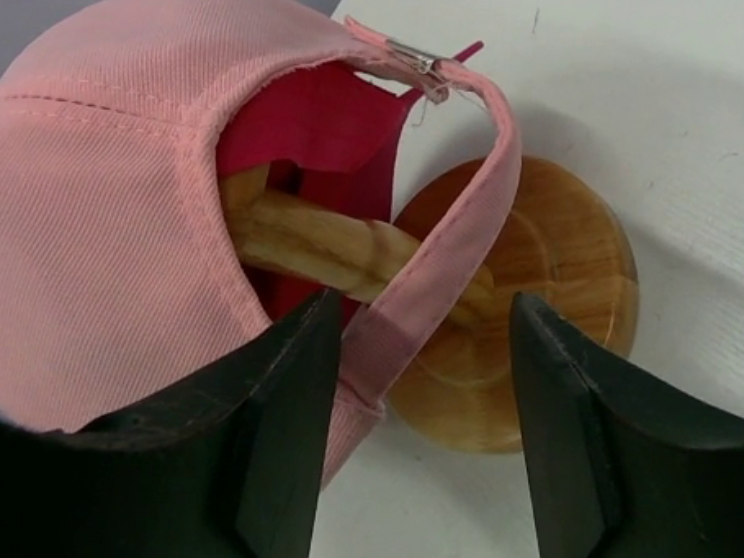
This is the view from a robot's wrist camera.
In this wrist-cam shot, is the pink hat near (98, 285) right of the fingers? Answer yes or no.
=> no
